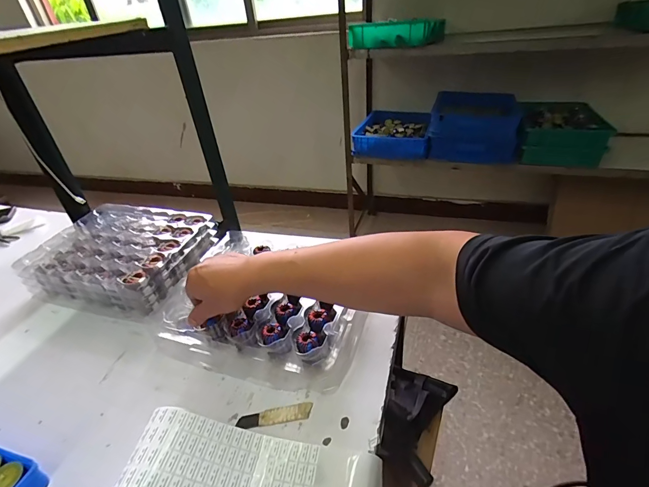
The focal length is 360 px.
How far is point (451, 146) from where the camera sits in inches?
57.23

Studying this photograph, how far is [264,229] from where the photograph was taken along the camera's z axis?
224.4cm

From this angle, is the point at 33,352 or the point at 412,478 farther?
the point at 412,478

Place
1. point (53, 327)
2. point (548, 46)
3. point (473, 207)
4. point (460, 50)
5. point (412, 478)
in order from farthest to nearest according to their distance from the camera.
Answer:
point (473, 207) > point (460, 50) > point (548, 46) > point (412, 478) > point (53, 327)

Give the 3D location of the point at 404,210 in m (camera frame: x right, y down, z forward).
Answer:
(0.505, -0.209, 2.233)

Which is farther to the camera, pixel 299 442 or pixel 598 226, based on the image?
pixel 598 226

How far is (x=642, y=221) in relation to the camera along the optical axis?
1435 millimetres

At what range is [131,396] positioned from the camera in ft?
1.677

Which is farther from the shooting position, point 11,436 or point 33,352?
point 33,352

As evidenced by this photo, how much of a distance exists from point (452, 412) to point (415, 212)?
1.289 m

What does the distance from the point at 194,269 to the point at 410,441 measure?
56.1cm

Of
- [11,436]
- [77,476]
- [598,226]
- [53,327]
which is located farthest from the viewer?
[598,226]

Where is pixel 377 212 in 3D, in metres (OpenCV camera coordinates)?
(0.329, -0.193, 2.221)

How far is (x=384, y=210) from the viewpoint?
2.295m

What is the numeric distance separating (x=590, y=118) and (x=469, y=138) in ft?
1.449

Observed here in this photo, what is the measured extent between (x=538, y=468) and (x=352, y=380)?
0.921 m

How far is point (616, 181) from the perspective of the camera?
1345 mm

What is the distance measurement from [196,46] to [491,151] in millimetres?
1802

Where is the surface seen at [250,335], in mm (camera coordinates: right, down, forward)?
(-107, 133, 513)

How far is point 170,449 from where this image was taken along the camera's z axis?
0.393 metres

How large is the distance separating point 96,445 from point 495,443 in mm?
1098

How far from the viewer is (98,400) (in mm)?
510

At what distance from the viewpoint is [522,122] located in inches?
52.76
